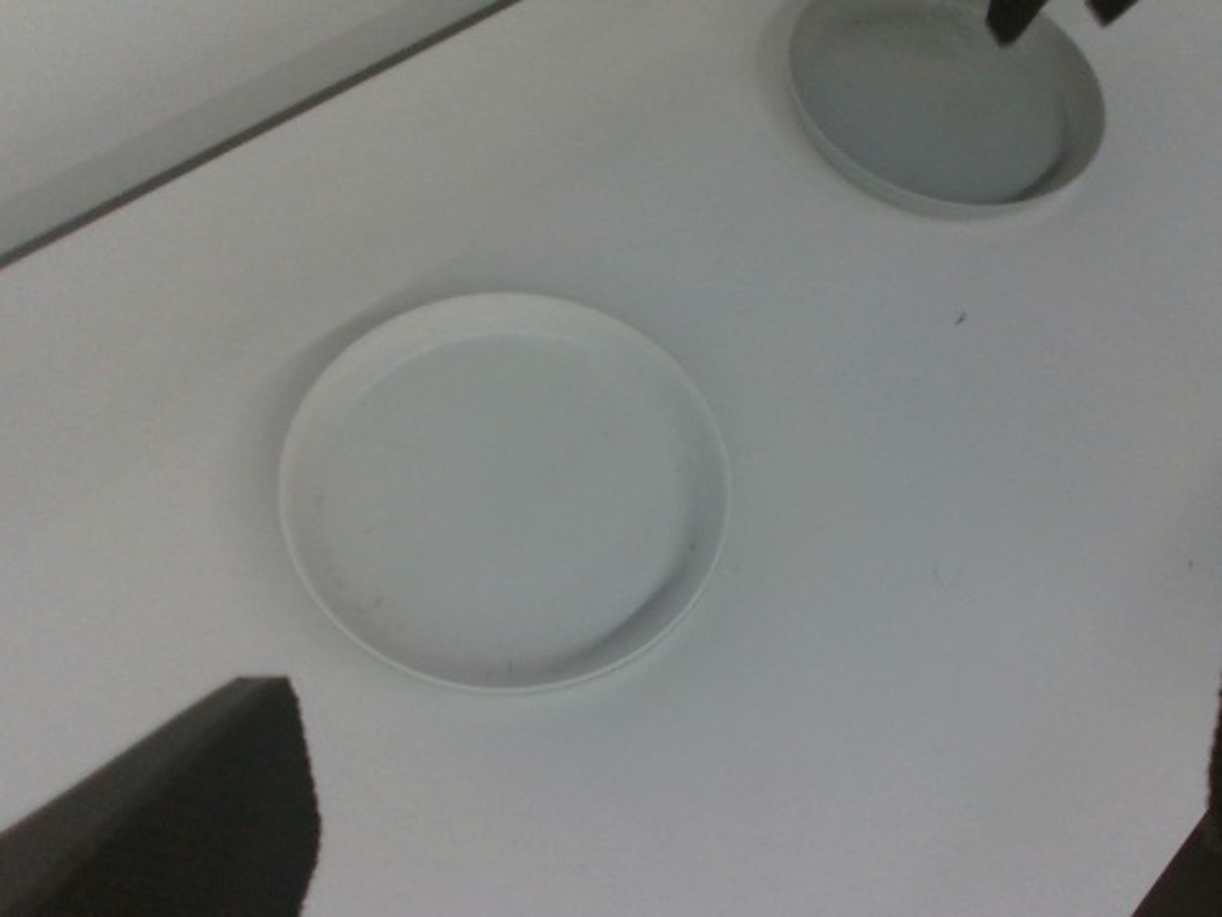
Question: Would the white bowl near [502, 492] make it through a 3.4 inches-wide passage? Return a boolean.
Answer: False

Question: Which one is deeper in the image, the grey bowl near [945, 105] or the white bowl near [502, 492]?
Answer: The grey bowl.

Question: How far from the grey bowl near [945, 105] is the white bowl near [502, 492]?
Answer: 358 millimeters.

